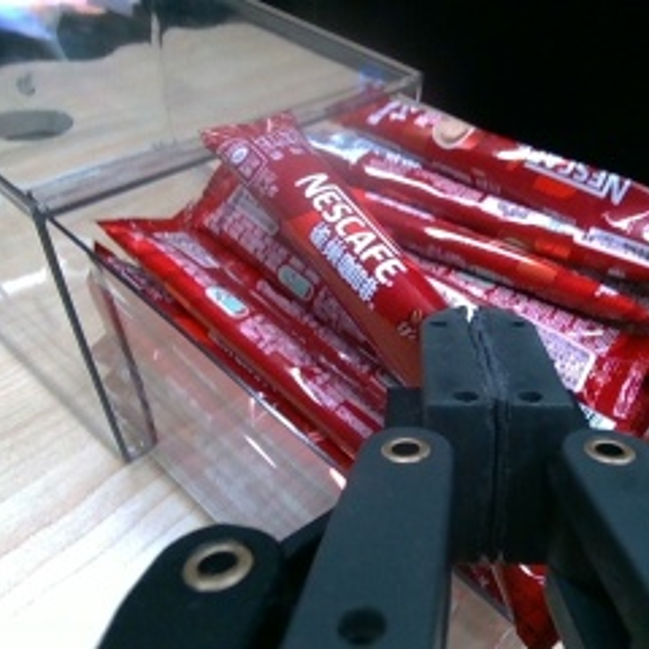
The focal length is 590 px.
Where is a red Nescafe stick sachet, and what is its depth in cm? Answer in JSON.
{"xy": [388, 296], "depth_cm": 12.2}
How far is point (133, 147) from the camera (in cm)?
36.6
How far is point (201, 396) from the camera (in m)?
0.15
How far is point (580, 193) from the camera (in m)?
0.18
